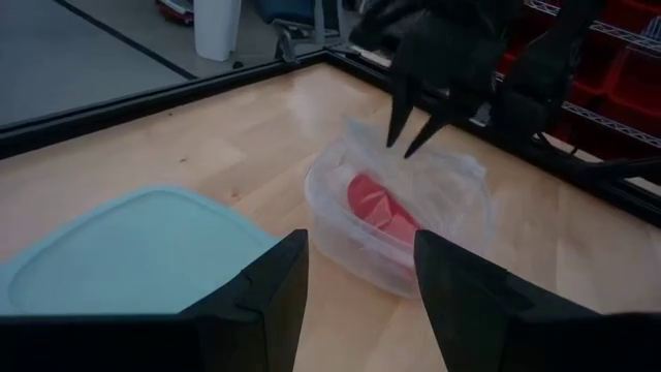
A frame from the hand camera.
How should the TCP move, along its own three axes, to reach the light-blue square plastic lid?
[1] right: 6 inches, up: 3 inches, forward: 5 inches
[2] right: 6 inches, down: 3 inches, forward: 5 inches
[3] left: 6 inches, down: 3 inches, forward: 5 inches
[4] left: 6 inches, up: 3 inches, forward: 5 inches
[3]

